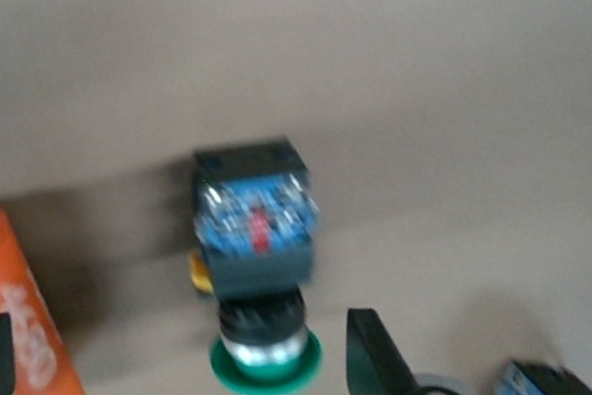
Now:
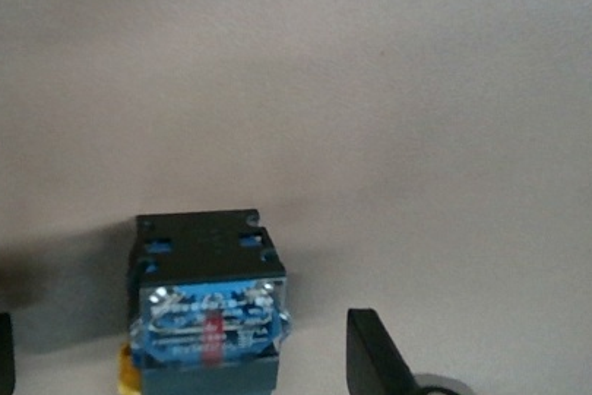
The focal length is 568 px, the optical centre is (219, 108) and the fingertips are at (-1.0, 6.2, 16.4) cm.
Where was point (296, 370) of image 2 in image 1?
[334, 268]
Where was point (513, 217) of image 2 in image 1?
[510, 129]
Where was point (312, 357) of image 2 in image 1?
[345, 259]
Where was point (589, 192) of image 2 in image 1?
[575, 102]
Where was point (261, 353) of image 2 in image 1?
[299, 240]
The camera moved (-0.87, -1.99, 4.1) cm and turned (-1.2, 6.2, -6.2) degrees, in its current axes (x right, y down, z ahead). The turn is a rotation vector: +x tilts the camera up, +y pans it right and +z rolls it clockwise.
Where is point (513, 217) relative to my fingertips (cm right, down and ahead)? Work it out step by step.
Match in image 1: (510, 129)
Lens distortion: small
Without the rotation = (510, 129) rotated by (1.2, -6.2, 6.2) degrees = (433, 143)
Shift in x = 433 − 513 = -80 px
Pixels from centre = 433 − 219 = 214 px
Depth = (focal length × move right − pixels from centre × move ahead) / shift = (568 × (-0.87) − 214 × 4.1) / (-80) = (-494.16 − 877.4) / (-80) = -1371.56 / (-80) = 17.1 cm
Right of the camera = (x − centre x) × depth / focal length = (513 − 219) × 17.1 / 568 = 8.9 cm
Down from the camera = (y − centre y) × depth / focal length = (217 − 108) × 17.1 / 568 = 3.3 cm
Offset = (right, down, depth) − fingertips = (8.9, 3.3, 17.1) − (-1.0, 6.2, 16.4) = (9.9, -2.9, 0.7) cm
Between the fingers? no
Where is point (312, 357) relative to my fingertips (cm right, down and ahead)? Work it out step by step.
Match in image 1: (345, 259)
Lens distortion: small
Without the rotation = (345, 259) rotated by (1.2, -6.2, 6.2) degrees = (265, 253)
Shift in y = 253 − 357 = -104 px
Pixels from centre = 253 − 108 = 145 px
Depth = (focal length × move down − pixels from centre × move ahead) / shift = (568 × (-1.99) − 145 × 4.1) / (-104) = (-1130.32 − 594.5) / (-104) = -1724.82 / (-104) = 16.6 cm
Right of the camera = (x − centre x) × depth / focal length = (312 − 219) × 16.6 / 568 = 2.7 cm
Down from the camera = (y − centre y) × depth / focal length = (357 − 108) × 16.6 / 568 = 7.3 cm
Offset = (right, down, depth) − fingertips = (2.7, 7.3, 16.6) − (-1.0, 6.2, 16.4) = (3.7, 1.1, 0.2) cm
Between the fingers? maybe
